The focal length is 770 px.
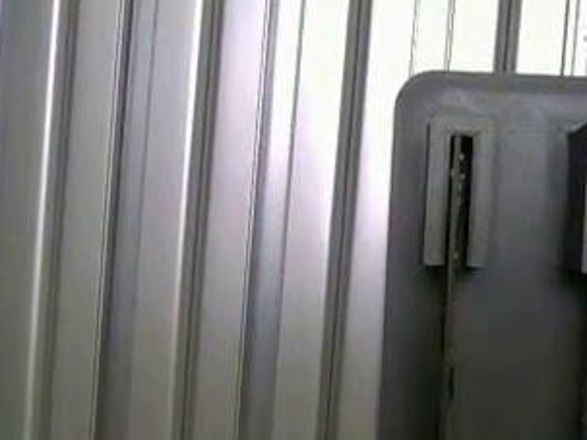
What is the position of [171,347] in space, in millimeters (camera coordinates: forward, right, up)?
(211, -33, -35)

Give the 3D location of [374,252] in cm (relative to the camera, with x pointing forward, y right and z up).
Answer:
(20.3, 2.2, -0.9)

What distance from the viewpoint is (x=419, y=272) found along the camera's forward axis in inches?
7.73

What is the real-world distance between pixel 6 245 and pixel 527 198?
0.466ft

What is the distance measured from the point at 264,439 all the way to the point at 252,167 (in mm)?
74

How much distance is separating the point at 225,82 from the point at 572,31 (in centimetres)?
9.4

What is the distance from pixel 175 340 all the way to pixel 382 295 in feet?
0.189

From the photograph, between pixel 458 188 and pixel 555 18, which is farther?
pixel 555 18

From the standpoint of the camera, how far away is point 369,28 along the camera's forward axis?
0.207m

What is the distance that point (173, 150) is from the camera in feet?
0.698

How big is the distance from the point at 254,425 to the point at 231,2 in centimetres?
11.5

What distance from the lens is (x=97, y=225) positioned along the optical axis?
0.216 m

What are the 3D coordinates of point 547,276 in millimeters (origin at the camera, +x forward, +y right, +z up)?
(190, 65, -14)

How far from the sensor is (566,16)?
0.651ft

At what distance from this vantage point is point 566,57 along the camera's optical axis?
0.198 m

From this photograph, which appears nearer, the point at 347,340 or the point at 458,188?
the point at 458,188

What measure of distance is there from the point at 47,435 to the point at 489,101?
0.150 meters

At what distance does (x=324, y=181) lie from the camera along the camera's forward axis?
0.206 metres

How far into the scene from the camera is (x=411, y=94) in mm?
198

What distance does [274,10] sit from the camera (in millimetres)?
212

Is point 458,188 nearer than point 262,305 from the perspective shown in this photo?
Yes
